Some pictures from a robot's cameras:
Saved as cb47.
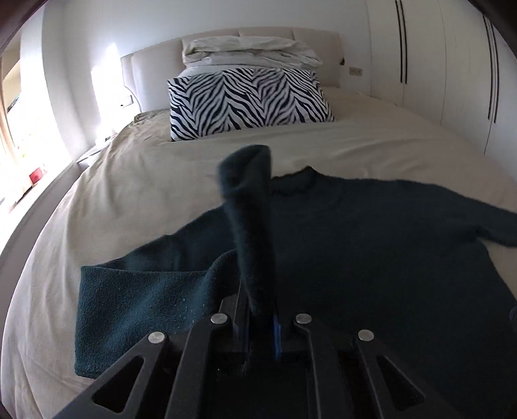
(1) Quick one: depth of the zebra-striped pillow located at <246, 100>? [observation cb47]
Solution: 65 cm
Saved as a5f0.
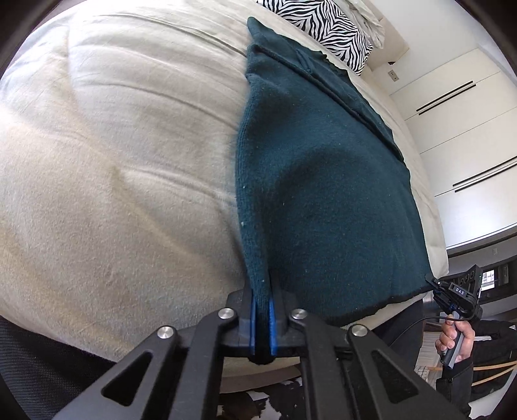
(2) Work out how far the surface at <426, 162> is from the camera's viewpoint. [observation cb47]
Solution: 39 cm
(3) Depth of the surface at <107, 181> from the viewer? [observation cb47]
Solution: 47 cm
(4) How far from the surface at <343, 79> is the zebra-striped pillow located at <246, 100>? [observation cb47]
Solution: 174 cm
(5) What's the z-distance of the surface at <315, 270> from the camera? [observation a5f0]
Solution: 14 cm
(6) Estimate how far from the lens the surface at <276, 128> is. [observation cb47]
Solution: 63 cm
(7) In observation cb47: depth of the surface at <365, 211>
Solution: 27 cm
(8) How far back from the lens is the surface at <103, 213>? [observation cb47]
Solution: 34 cm
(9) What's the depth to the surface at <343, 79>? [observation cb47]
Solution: 172 cm
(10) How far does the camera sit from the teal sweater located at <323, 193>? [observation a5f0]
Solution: 16 cm
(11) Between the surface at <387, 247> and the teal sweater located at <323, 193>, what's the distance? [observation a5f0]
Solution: 13 cm
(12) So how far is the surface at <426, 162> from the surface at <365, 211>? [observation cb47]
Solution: 34 cm
